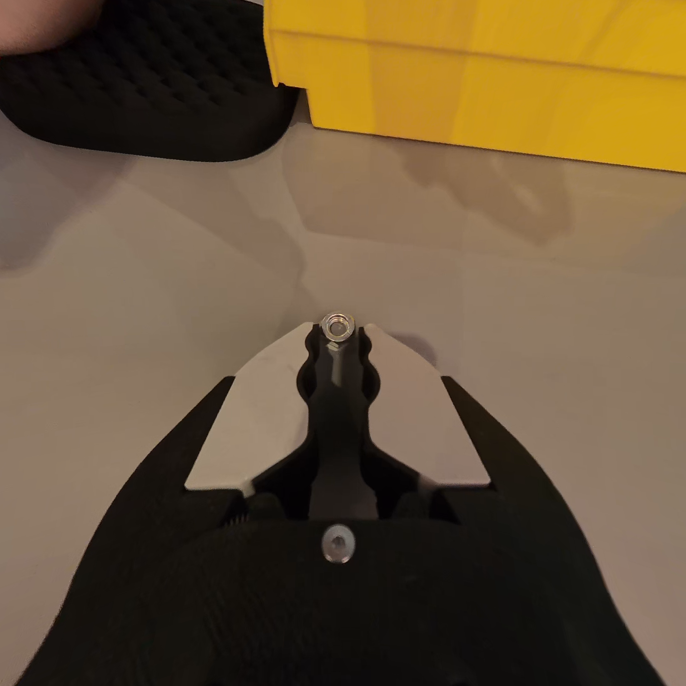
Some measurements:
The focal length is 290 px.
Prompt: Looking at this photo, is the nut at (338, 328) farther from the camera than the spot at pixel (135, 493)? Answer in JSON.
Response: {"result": true}

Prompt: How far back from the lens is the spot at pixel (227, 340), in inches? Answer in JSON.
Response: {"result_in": 5.9}

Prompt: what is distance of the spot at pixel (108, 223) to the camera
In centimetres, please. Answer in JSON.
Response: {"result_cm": 16.7}

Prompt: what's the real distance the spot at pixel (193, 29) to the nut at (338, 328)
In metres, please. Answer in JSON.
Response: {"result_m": 0.222}

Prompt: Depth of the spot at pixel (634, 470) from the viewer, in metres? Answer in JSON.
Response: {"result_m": 0.136}

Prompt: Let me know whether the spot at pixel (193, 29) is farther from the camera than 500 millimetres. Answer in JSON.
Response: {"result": false}

